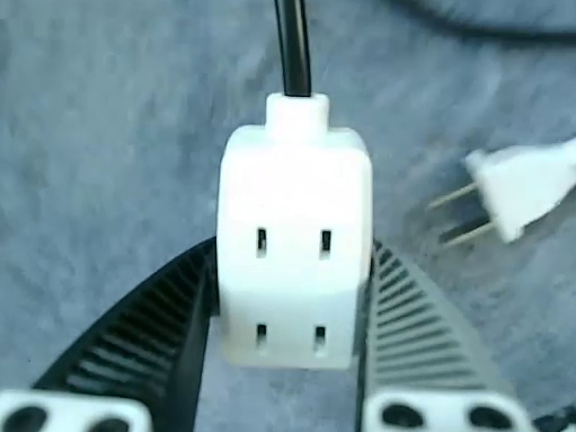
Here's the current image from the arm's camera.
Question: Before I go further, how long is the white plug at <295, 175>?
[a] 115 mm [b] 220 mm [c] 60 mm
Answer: c

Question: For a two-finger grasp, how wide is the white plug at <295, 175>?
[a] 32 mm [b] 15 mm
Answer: a

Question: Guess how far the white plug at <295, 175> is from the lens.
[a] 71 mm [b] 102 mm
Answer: b

